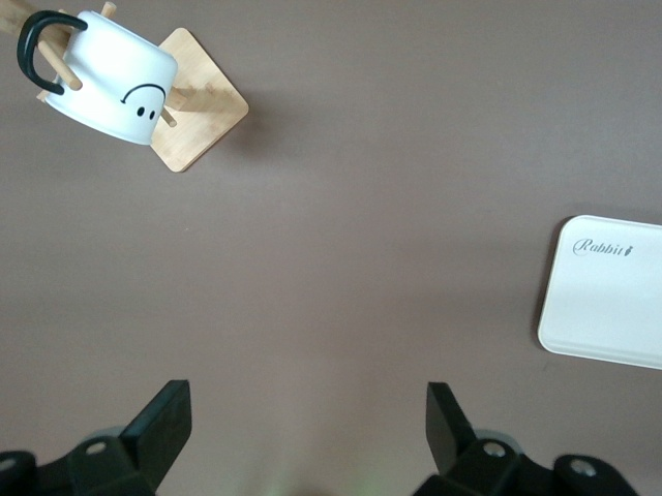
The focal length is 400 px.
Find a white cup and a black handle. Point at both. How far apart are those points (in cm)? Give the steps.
White cup: at (125, 72), depth ≈ 34.5 cm
Black handle: at (39, 20), depth ≈ 31.3 cm
Difference across the image ≈ 5.7 cm
Depth difference = 34.5 - 31.3 = 3.2 cm
Distance = √(difference across the image² + depth difference²) = √(5.7² + 3.2²) = 6.5 cm
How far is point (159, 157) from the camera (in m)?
0.632
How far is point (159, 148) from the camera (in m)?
0.628
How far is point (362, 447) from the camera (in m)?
0.687
